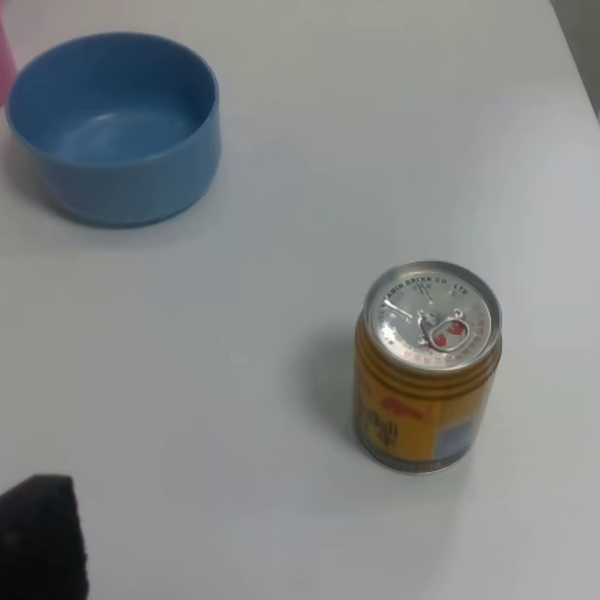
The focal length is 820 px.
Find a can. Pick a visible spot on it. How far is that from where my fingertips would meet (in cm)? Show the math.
Where the fingertips would meet: pixel (433, 541), depth ≈ 12.0 cm
Can: pixel (429, 320), depth ≈ 34.8 cm
Ahead = object depth - fingertip depth = 34.8 - 12.0 = 22.8 cm
Right of the fingertips ≈ 0.7 cm
Down from the fingertips ≈ -3.5 cm
Total distance = √(ahead² + right² + down²) = √(22.8² + 0.7² + (-3.5)²) = 23.1 cm
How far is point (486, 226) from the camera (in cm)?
50.2
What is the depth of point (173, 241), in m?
0.477
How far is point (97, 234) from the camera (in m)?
0.475
